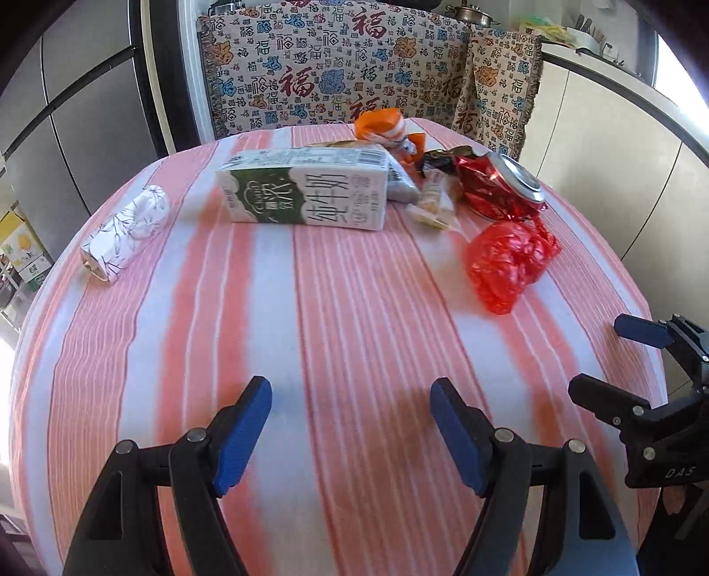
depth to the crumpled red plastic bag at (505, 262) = 134mm
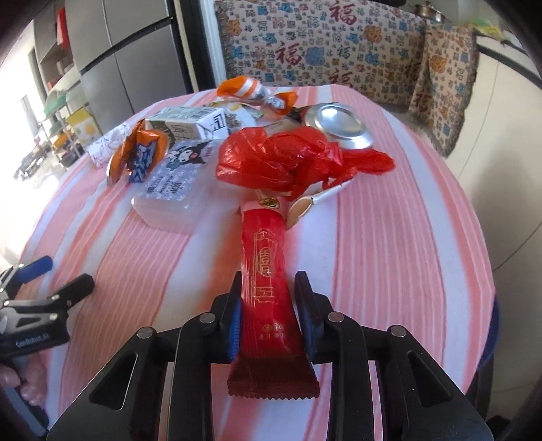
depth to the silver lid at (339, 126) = 167mm
